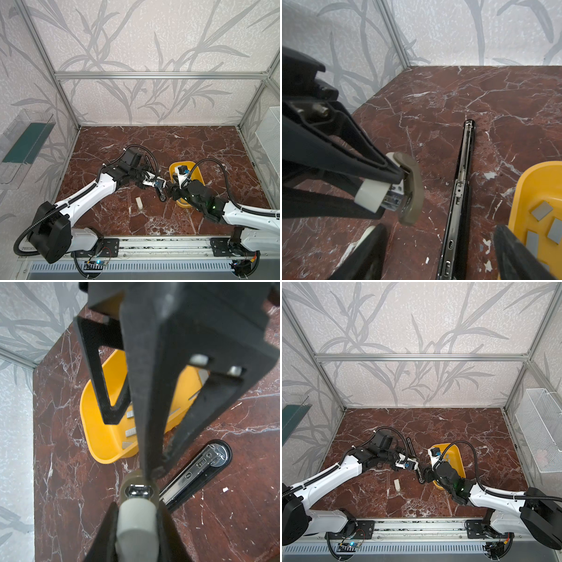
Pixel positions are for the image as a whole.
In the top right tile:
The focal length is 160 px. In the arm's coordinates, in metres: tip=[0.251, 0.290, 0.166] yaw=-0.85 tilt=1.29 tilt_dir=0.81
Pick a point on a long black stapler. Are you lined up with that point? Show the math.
Long black stapler: pixel (459, 194)
Spot straight below the gripper: (473, 275)
Offset right in the image ≈ -0.004 m
Offset up in the image ≈ 0.090 m
Image right, in the arm's axes = (cos(yaw), sin(yaw)) = (cos(-0.85), sin(-0.85)) = (0.660, -0.751)
Image up, in the arm's axes = (-sin(yaw), cos(yaw)) = (0.751, 0.660)
Move = offset right * image right + offset up * image up = -0.004 * (0.660, -0.751) + 0.090 * (0.751, 0.660) = (0.065, 0.062) m
New position = tip + move = (0.251, 0.290) + (0.065, 0.062) = (0.316, 0.352) m
Length of the move = sqrt(0.065^2 + 0.062^2) = 0.090 m
Lined up (within 0.02 m)? 0.090 >= 0.02, so no
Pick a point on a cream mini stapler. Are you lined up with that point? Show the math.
Cream mini stapler: pixel (387, 194)
Spot straight below the gripper: (473, 275)
Offset right in the image ≈ -0.031 m
Offset up in the image ≈ 0.021 m
Image right, in the arm's axes = (cos(yaw), sin(yaw)) = (cos(-0.85), sin(-0.85)) = (0.660, -0.751)
Image up, in the arm's axes = (-sin(yaw), cos(yaw)) = (0.751, 0.660)
Move = offset right * image right + offset up * image up = -0.031 * (0.660, -0.751) + 0.021 * (0.751, 0.660) = (-0.005, 0.037) m
New position = tip + move = (0.251, 0.290) + (-0.005, 0.037) = (0.246, 0.327) m
Length of the move = sqrt((-0.005)^2 + 0.037^2) = 0.037 m
Lined up (within 0.02 m)? 0.037 >= 0.02, so no
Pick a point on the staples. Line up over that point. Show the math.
Staples: pixel (556, 228)
Spot straight below the gripper: (473, 275)
Offset right in the image ≈ 0.113 m
Offset up in the image ≈ 0.039 m
Image right, in the arm's axes = (cos(yaw), sin(yaw)) = (cos(-0.85), sin(-0.85)) = (0.660, -0.751)
Image up, in the arm's axes = (-sin(yaw), cos(yaw)) = (0.751, 0.660)
Move = offset right * image right + offset up * image up = 0.113 * (0.660, -0.751) + 0.039 * (0.751, 0.660) = (0.104, -0.059) m
New position = tip + move = (0.251, 0.290) + (0.104, -0.059) = (0.355, 0.231) m
Length of the move = sqrt(0.104^2 + (-0.059)^2) = 0.120 m
Lined up already (within 0.02 m)? 0.120 >= 0.02, so no
